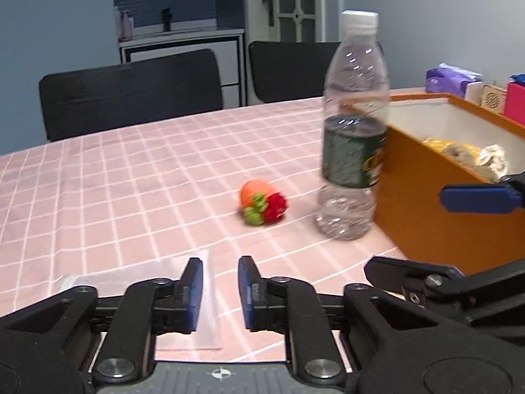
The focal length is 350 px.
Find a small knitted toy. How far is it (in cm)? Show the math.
Pixel: (262, 202)
Endpoints: (257, 179), (267, 224)
Size in the image = √((267 - 257)² + (224 - 179)²) = 46 px
Actual size ≈ 5.1 cm
Depth = focal length · actual size / size in the image = 350 · 5.1 / 46 = 38.8 cm
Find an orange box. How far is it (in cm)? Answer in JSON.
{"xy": [423, 212], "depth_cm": 28.7}
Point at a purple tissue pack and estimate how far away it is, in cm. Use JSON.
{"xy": [450, 79], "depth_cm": 78.3}
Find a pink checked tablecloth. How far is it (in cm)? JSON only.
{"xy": [105, 187], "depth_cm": 48.7}
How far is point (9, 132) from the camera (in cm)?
179.0
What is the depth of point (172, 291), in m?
0.107
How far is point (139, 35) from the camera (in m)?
2.344
